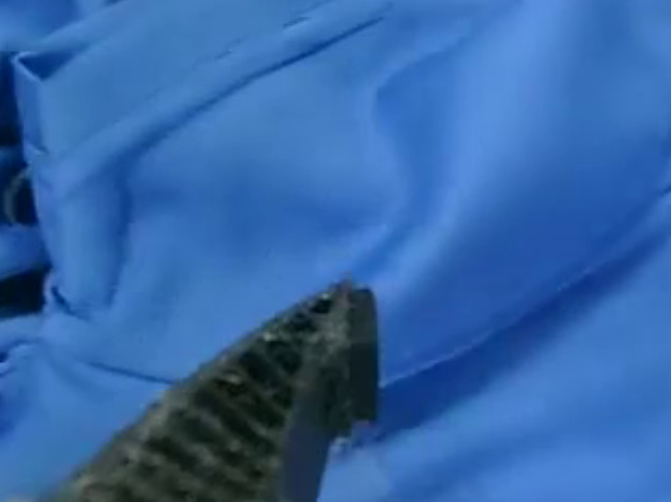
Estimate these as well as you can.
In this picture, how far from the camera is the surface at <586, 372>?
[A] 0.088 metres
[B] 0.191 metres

B

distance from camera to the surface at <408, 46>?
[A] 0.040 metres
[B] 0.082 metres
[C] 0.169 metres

C

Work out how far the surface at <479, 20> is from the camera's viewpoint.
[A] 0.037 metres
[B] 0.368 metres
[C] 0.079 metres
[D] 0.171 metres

D

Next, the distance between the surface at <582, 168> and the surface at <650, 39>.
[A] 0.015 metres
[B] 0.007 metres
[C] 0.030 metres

C

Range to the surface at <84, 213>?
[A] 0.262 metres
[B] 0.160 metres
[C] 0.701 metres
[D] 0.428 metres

B

